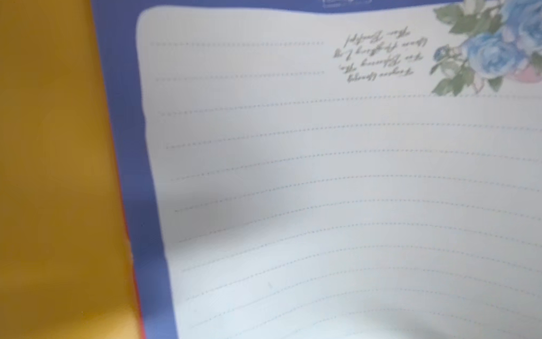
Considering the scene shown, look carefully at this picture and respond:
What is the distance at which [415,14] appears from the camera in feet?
0.394

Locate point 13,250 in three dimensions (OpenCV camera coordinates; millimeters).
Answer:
(-69, 20, 98)

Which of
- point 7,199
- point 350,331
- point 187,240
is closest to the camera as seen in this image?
point 7,199

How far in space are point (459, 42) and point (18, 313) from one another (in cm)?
15.5

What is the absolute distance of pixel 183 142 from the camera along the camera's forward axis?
0.363 ft

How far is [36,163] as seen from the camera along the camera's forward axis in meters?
0.097

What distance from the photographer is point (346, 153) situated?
13.0cm

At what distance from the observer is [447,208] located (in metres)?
0.129

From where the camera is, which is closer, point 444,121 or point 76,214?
point 76,214

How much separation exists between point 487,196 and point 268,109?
8.2cm

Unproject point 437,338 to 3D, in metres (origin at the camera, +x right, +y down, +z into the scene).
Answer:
(0.067, 0.064, 0.141)

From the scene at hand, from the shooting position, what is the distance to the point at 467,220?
128 millimetres

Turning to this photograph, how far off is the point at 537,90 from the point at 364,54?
2.18 inches

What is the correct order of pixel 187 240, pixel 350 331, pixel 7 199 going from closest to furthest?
1. pixel 7 199
2. pixel 187 240
3. pixel 350 331

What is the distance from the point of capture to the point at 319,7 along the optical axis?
11.6cm

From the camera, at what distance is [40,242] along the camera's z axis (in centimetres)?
10.1

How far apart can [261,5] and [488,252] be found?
113 millimetres

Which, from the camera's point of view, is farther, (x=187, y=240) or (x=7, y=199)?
(x=187, y=240)

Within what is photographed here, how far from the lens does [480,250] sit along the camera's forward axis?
0.129 m

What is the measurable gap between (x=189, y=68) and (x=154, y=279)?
0.062 meters

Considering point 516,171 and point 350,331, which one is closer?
point 516,171

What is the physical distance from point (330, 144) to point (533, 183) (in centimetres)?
7.0

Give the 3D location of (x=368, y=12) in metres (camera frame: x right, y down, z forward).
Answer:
(0.033, -0.049, 0.119)
